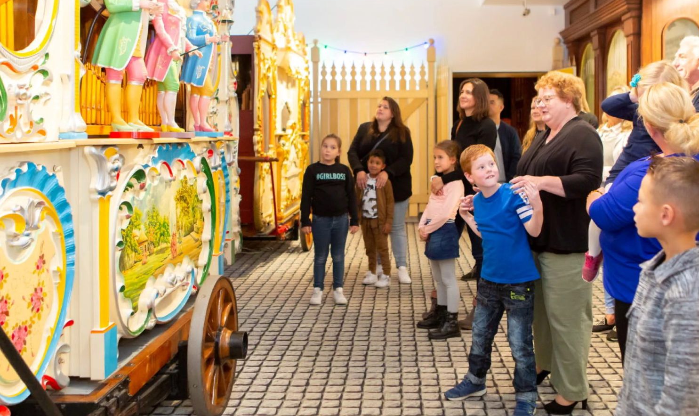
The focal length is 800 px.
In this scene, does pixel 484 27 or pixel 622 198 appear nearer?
pixel 622 198

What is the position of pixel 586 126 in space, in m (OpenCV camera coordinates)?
(0.97, -0.33, 3.27)

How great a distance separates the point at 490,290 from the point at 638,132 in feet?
2.99

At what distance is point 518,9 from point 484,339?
28.5 ft

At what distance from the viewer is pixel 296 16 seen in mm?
11411

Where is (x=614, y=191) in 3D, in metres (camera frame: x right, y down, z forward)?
(0.89, -0.06, 2.68)

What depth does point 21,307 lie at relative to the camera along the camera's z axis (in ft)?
6.74

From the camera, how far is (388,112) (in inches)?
238

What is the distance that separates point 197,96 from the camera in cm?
373

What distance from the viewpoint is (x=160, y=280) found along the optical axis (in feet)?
10.1

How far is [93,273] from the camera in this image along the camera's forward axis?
247cm

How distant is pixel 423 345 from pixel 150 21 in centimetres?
247

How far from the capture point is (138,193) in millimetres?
2789

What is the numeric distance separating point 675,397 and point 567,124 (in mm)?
1648

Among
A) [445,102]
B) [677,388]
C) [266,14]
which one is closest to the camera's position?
[677,388]

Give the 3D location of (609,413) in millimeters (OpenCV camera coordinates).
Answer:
(1123, 885, 3449)

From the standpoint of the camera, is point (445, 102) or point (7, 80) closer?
point (7, 80)

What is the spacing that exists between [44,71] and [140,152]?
673 millimetres

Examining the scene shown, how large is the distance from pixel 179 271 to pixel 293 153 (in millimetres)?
5409

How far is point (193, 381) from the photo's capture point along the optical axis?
2.97 metres

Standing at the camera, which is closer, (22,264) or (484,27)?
(22,264)

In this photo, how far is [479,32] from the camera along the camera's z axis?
11304 millimetres

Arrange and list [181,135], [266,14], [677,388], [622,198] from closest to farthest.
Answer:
[677,388] < [622,198] < [181,135] < [266,14]
